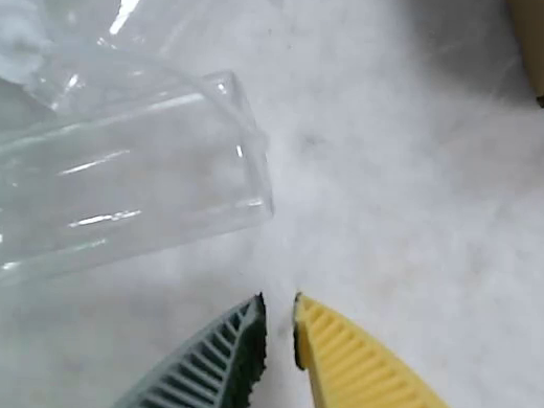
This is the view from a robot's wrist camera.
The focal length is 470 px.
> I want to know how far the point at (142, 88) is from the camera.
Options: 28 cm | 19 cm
19 cm
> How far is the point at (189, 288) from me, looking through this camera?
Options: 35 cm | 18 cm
18 cm
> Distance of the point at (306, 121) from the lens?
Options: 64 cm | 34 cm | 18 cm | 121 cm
18 cm
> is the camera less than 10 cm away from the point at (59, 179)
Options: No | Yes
No
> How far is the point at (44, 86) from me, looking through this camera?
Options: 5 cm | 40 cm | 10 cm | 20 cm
20 cm
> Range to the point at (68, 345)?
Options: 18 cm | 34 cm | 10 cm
18 cm
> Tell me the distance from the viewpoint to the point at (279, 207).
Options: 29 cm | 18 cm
18 cm
